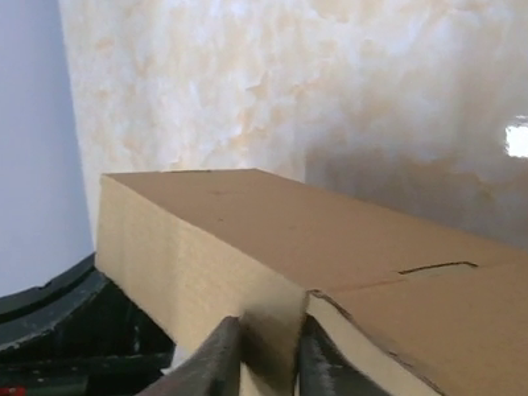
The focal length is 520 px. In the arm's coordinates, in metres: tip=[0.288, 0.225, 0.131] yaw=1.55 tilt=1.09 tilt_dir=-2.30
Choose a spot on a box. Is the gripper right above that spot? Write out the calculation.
Box: pixel (487, 337)
Spot straight below the gripper: (270, 325)
Error right in the picture ≈ 0.050 m
Error up in the picture ≈ 0.008 m (as if seen from straight overhead; perspective puts the point's pixel below the landing spot)
Picture right, in the arm's axes = (cos(yaw), sin(yaw)) = (cos(1.55), sin(1.55)) = (0.021, 1.000)
Picture up, in the arm's axes = (-sin(yaw), cos(yaw)) = (-1.000, 0.021)
Move = error right · picture right + error up · picture up = 0.050 · (0.021, 1.000) + 0.008 · (-1.000, 0.021) = (-0.007, 0.050) m
Goal = tip + move = (0.288, 0.225) + (-0.007, 0.050) = (0.281, 0.275) m
Distance to move = √((-0.007)² + 0.050²) = 0.050 m
Lined up (within 0.02 m)? 0.050 ≥ 0.02, so no
